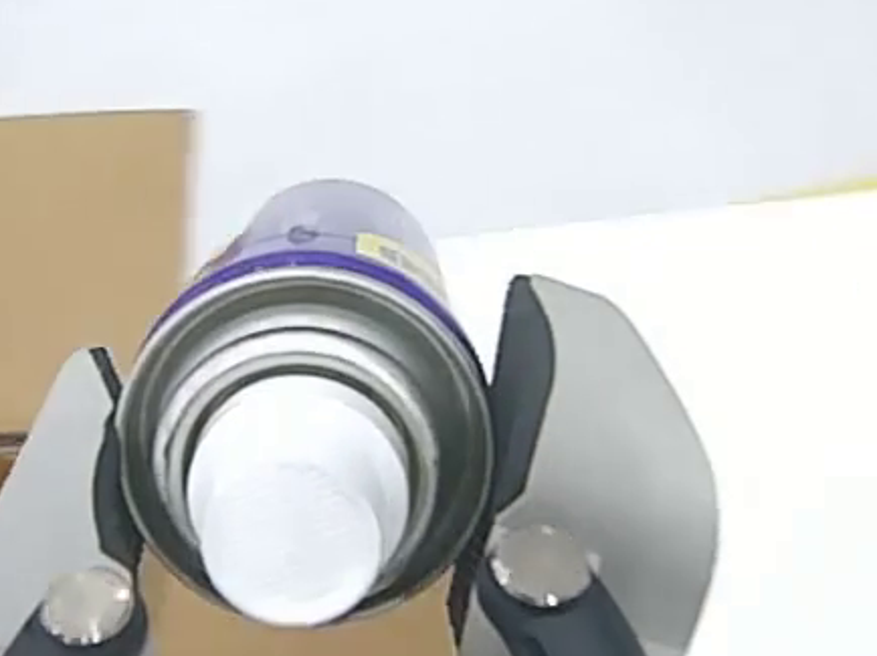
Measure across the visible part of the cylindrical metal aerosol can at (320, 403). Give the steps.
True span ≈ 4.0 cm
Edge pixels: (122, 483), (469, 344)
Apparent span = √((469 - 122)² + (483 - 344)²) = 374 px
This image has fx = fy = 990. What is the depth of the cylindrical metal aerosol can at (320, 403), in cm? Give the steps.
Depth = focal length × true span / apparent span = 990 × 4.0 / 374 = 10.6 cm
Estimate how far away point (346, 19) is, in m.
1.31
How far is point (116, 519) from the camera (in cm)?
10.6
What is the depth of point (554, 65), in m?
1.21
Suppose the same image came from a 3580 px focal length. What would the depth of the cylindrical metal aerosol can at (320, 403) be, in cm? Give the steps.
Depth = focal length × true span / apparent span = 3580 × 4.0 / 374 = 38.3 cm
